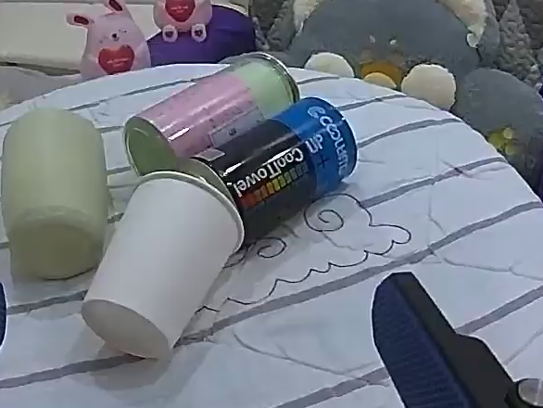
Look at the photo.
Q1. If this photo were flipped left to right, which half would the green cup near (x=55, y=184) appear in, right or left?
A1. Right.

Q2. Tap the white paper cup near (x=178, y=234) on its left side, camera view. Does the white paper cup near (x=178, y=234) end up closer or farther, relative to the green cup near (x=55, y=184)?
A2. Farther.

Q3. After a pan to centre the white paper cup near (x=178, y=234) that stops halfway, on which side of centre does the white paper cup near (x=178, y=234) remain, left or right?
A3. Left.

